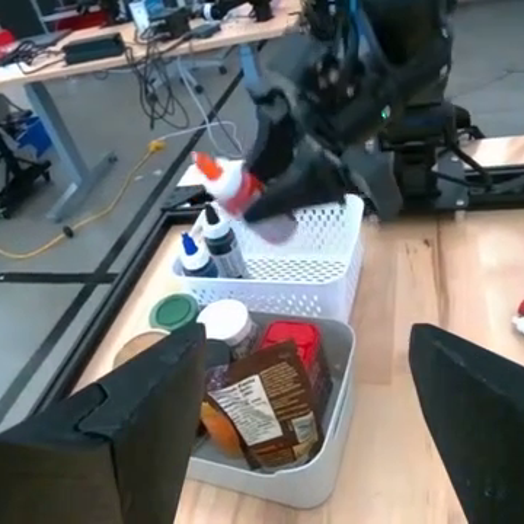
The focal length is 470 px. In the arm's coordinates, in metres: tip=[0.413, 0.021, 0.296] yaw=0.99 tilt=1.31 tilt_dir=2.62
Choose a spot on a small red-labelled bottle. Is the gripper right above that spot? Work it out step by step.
Small red-labelled bottle: at (233, 188)
Where the gripper would land: below the picture
Gap right in the picture ≈ -0.053 m
Gap up in the picture ≈ 0.249 m
Picture right, in the arm's axes = (cos(yaw), sin(yaw)) = (cos(0.99), sin(0.99)) = (0.549, 0.836)
Picture up, in the arm's axes = (-sin(yaw), cos(yaw)) = (-0.836, 0.549)
Move = gap right × picture right + gap up × picture up = -0.053 × (0.549, 0.836) + 0.249 × (-0.836, 0.549) = (-0.237, 0.092) m
Goal = tip + move = (0.413, 0.021) + (-0.237, 0.092) = (0.176, 0.113) m
Distance to move = √((-0.237)² + 0.092²) = 0.254 m
Lined up (within 0.02 m)? 0.254 ≥ 0.02, so no
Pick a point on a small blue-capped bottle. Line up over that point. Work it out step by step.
Small blue-capped bottle: at (198, 264)
Where the gripper would land: below the picture
Gap right in the picture ≈ -0.126 m
Gap up in the picture ≈ 0.332 m
Picture right, in the arm's axes = (cos(yaw), sin(yaw)) = (cos(0.99), sin(0.99)) = (0.549, 0.836)
Picture up, in the arm's axes = (-sin(yaw), cos(yaw)) = (-0.836, 0.549)
Move = gap right × picture right + gap up × picture up = -0.126 × (0.549, 0.836) + 0.332 × (-0.836, 0.549) = (-0.347, 0.077) m
Goal = tip + move = (0.413, 0.021) + (-0.347, 0.077) = (0.066, 0.098) m
Distance to move = √((-0.347)² + 0.077²) = 0.355 m
Lined up already (within 0.02 m)? 0.355 ≥ 0.02, so no
